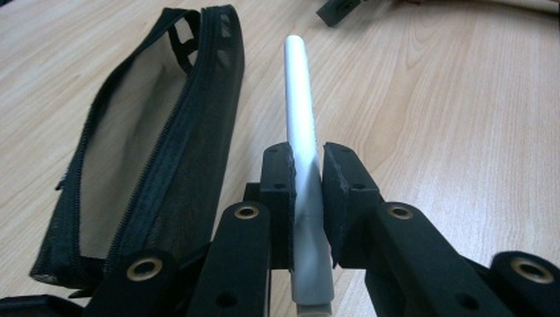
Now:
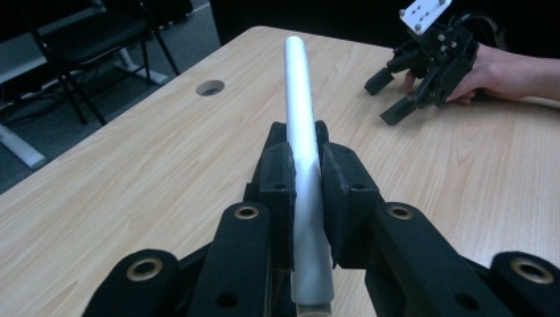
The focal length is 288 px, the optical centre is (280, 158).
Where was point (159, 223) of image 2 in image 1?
[12, 153]
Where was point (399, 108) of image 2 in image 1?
[340, 1]
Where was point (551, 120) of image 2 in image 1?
[514, 20]
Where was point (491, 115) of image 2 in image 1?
[450, 15]
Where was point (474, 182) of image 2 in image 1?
[424, 89]
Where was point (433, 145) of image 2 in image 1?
[380, 49]
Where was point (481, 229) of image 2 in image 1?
[427, 140]
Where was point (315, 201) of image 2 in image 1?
moved
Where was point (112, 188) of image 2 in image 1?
out of view
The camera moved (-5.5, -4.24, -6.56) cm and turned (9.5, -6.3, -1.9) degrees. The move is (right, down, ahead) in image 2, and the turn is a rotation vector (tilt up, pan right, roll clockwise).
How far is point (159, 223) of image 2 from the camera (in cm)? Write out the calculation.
In image 1: (12, 153)
Lens distortion: small
Corrected for the turn = (12, 153) rotated by (-9.5, 6.3, 1.9) degrees = (64, 192)
Shift in x = 64 - 159 = -95 px
Pixels from centre = 64 - 280 = -216 px
Depth = (focal length * move right - pixels from centre * move ahead) / shift = (288 * (-5.5) - (-216) * (-6.56)) / (-95) = (-1584 - 1416.96) / (-95) = -3000.96 / (-95) = 31.6 cm
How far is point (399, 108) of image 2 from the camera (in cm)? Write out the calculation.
In image 1: (340, 1)
Lens distortion: small
Corrected for the turn = (340, 1) rotated by (-9.5, 6.3, 1.9) degrees = (373, 57)
Shift in y = 57 - 108 = -51 px
Pixels from centre = 57 - 158 = -101 px
Depth = (focal length * move down - pixels from centre * move ahead) / shift = (288 * (-4.24) - (-101) * (-6.56)) / (-51) = (-1221.12 - 662.56) / (-51) = -1883.68 / (-51) = 36.9 cm
